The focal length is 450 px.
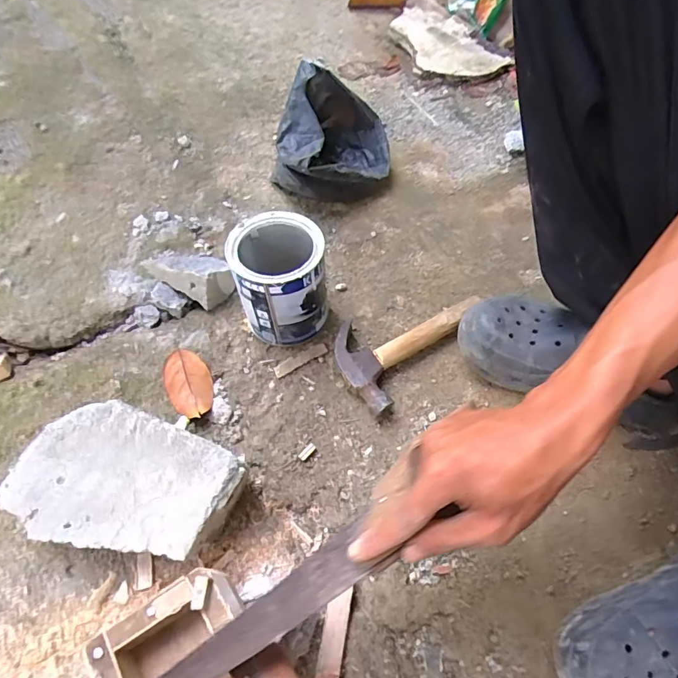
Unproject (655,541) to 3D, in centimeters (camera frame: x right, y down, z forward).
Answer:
(34.6, 22.2, 45.5)

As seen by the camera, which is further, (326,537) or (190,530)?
(326,537)

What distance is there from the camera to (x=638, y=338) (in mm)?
262

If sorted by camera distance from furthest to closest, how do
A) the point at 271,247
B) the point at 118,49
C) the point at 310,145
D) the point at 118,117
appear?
the point at 118,49 > the point at 118,117 > the point at 310,145 > the point at 271,247

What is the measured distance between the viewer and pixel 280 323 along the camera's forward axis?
54.6 centimetres

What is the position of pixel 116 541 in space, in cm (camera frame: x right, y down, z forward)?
(-19.7, 18.4, 40.3)

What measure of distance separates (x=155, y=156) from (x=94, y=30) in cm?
40.6

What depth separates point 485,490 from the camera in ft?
0.827

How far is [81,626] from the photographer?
0.427 meters

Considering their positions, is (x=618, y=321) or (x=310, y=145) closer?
(x=618, y=321)

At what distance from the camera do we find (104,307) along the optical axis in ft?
2.088

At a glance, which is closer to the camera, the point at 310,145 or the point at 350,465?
the point at 350,465

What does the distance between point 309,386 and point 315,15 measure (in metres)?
0.945

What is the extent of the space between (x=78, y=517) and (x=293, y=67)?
923 millimetres

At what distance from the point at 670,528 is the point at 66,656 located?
62.7cm

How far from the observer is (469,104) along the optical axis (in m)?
0.896

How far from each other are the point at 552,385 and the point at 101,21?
1.160m

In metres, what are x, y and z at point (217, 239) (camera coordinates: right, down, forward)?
(-0.182, -0.149, 0.710)

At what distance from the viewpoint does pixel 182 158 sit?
805 millimetres

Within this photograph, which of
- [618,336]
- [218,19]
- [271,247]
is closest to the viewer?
[618,336]

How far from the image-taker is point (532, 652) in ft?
1.339

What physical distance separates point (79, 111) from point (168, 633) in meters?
0.877

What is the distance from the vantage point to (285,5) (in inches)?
42.84
